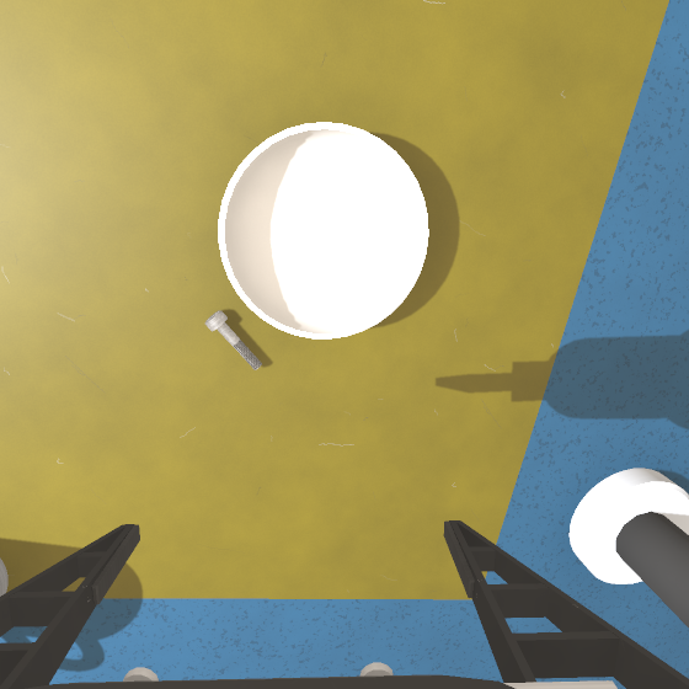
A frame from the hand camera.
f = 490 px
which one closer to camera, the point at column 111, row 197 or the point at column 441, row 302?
The point at column 111, row 197.
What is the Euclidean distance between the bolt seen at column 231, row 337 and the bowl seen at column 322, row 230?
Around 76mm.
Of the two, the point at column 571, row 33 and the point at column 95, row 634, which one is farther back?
The point at column 95, row 634.
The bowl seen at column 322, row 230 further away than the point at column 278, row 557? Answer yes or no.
No.
